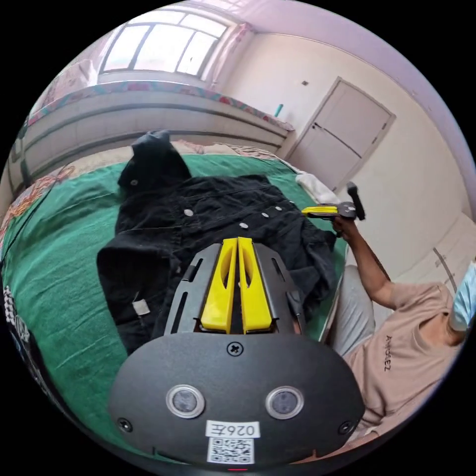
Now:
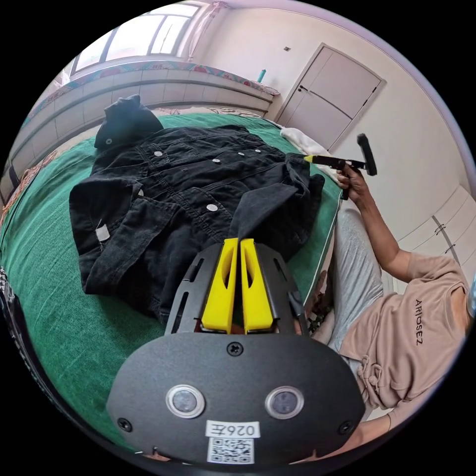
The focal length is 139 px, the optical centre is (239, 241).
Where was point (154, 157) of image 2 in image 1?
[185, 217]
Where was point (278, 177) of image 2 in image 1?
[298, 242]
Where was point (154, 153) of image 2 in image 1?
[185, 211]
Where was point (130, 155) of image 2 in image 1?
[161, 213]
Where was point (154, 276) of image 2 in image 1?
hidden
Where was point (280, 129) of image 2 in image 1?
[296, 173]
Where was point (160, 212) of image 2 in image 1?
hidden
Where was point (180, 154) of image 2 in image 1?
[209, 214]
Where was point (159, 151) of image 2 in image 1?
[189, 209]
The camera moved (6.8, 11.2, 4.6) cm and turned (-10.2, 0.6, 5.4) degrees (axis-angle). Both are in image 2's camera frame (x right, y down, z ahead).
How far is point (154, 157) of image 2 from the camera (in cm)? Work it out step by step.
Match in image 1: (185, 217)
Lens distortion: too large to triangulate
Depth ≈ 29.0 cm
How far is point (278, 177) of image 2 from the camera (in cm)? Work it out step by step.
Match in image 1: (298, 242)
Lens distortion: too large to triangulate
Depth ≈ 40.7 cm
